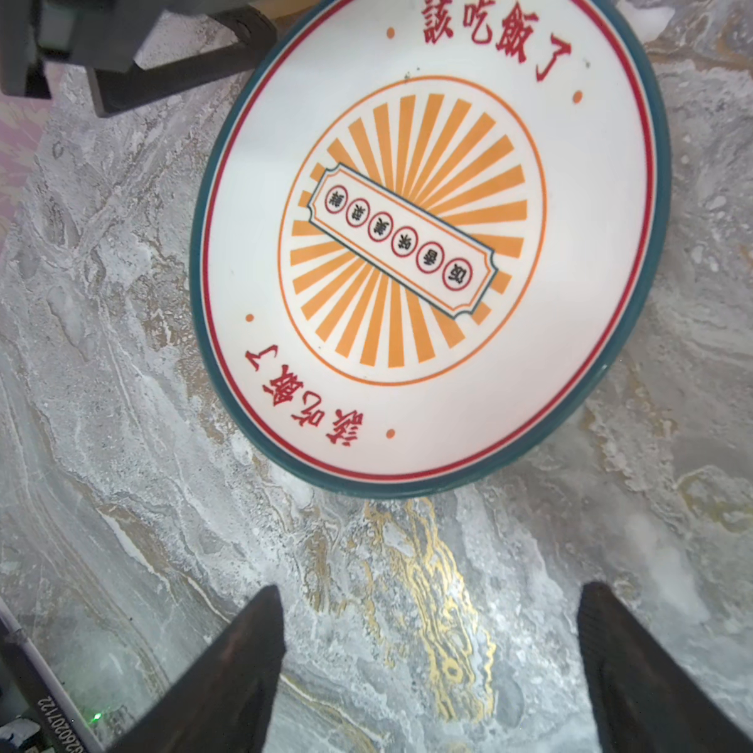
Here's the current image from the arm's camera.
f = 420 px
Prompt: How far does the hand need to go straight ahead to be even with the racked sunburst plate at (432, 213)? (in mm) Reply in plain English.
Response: The forward distance from the fingertips along the gripper's pointing direction to the racked sunburst plate at (432, 213) is 122 millimetres.

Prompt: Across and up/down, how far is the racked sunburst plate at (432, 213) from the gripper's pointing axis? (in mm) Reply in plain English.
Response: The alignment correction needed for the racked sunburst plate at (432, 213) in the tool frame is 4 millimetres right and 62 millimetres up.

